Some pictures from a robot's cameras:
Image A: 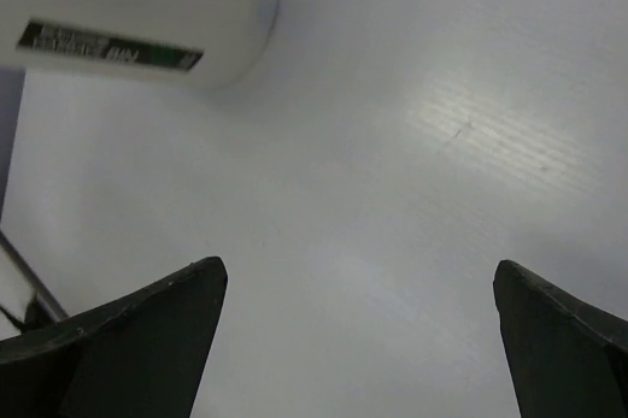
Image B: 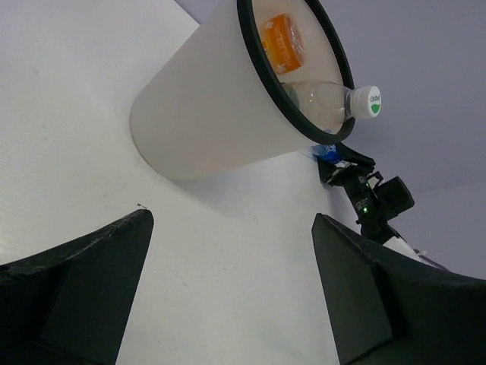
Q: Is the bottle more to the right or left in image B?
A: right
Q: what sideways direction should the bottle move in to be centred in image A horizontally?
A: right
